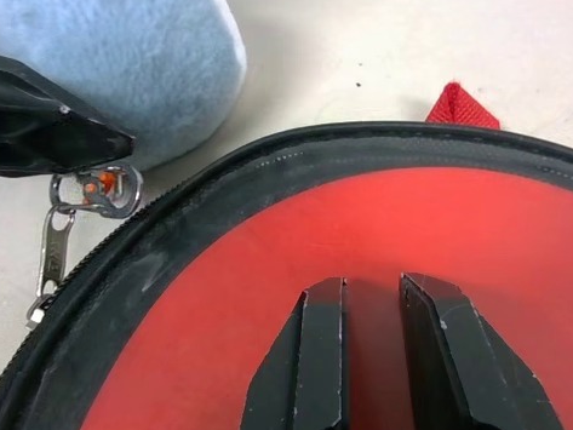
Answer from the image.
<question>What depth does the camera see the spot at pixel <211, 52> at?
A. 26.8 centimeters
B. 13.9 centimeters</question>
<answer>B</answer>
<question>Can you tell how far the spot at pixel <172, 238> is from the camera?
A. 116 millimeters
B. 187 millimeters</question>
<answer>A</answer>
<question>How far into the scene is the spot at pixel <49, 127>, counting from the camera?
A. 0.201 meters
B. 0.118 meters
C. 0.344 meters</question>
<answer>B</answer>
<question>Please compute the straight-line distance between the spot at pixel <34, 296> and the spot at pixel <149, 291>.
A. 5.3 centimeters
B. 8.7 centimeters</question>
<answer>A</answer>
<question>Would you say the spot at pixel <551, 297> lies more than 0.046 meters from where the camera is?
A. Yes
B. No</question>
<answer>A</answer>
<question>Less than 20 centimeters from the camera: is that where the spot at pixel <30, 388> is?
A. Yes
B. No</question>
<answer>A</answer>
